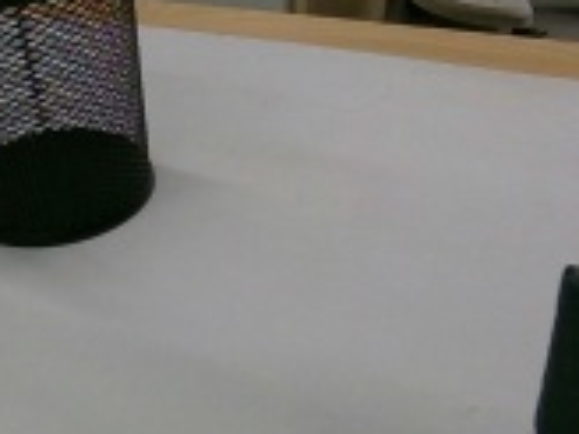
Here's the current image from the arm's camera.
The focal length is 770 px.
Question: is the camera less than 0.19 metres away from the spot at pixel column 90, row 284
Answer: No.

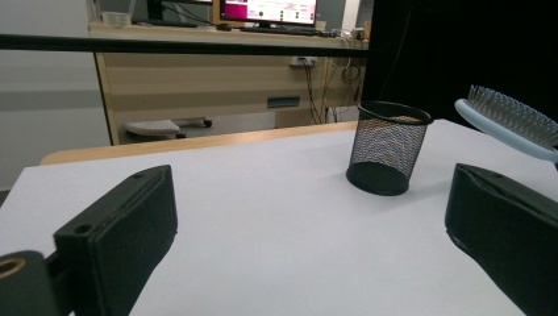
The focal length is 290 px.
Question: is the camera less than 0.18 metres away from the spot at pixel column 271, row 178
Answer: No.

